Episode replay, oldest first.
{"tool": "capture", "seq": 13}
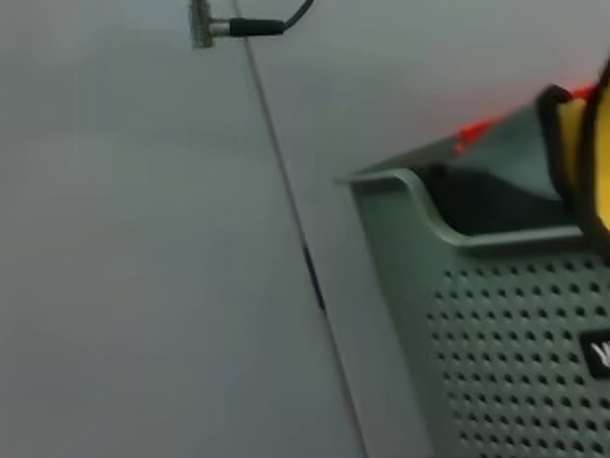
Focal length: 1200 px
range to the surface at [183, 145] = 70.5 cm
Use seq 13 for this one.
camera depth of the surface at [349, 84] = 71.3 cm
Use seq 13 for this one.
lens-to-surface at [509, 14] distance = 71.9 cm
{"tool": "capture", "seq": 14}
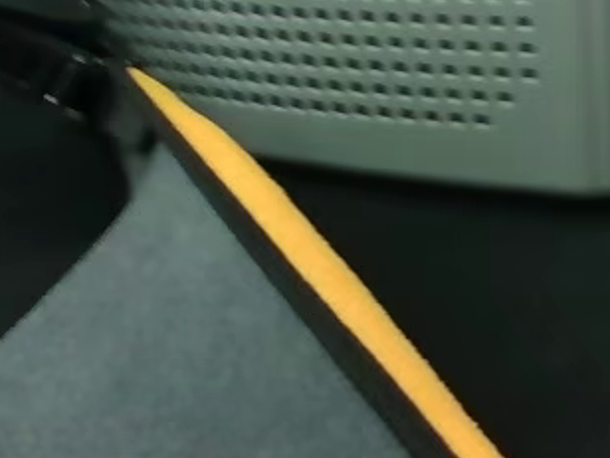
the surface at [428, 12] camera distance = 43.1 cm
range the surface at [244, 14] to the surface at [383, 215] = 9.8 cm
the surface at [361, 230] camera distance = 46.5 cm
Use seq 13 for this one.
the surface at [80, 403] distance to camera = 71.0 cm
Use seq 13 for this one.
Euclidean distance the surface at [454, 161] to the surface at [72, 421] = 28.6 cm
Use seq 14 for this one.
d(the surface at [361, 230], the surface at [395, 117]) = 4.7 cm
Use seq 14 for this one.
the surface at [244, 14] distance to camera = 47.9 cm
